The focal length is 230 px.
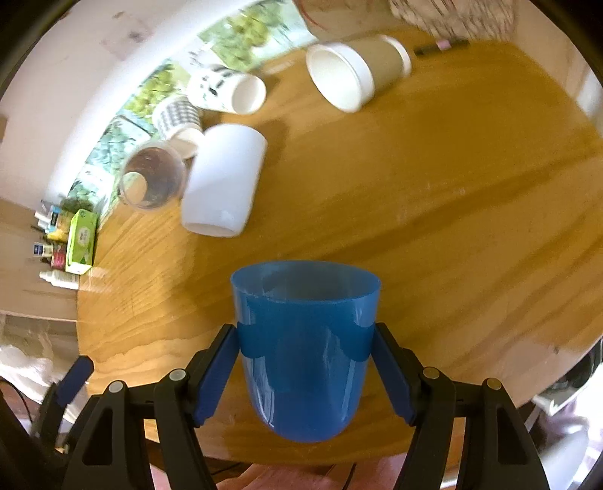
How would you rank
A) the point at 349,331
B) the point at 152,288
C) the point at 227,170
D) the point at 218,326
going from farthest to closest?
the point at 152,288
the point at 218,326
the point at 227,170
the point at 349,331

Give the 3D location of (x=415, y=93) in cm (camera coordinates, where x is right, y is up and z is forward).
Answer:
(11.2, 17.4, 16.6)

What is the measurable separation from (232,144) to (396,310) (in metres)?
0.178

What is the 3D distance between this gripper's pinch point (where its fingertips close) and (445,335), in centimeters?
9.5

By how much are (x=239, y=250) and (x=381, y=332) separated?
0.472ft

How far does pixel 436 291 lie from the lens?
140mm

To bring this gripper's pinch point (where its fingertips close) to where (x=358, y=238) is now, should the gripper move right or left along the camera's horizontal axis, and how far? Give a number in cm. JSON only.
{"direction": "right", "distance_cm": 3.8}

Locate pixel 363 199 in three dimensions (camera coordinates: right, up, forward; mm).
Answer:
(45, 51, 169)

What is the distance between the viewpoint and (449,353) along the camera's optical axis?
0.129m

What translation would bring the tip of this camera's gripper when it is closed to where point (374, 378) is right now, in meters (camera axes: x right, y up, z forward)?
(0.047, -0.041, 0.015)

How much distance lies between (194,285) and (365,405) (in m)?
0.189

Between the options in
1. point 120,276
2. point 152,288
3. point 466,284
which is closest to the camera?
point 466,284

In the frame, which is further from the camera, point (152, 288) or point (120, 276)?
point (120, 276)

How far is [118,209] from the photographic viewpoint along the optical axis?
13.04 inches

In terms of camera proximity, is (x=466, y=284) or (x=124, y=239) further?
(x=124, y=239)

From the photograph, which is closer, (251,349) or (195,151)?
(251,349)

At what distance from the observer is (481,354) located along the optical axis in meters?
0.119

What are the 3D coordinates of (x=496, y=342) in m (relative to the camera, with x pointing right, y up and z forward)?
(0.135, -0.053, 0.116)

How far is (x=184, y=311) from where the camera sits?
0.707 ft

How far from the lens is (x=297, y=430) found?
0.100 meters

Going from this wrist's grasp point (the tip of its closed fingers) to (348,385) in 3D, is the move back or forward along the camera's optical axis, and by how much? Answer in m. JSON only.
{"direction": "back", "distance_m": 0.031}

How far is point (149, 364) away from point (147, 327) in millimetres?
49

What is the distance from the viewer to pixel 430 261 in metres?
0.145

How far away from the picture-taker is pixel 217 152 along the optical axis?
0.537ft

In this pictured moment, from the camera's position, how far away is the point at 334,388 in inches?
3.73

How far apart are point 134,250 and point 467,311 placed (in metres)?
0.393

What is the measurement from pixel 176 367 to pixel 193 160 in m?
0.252
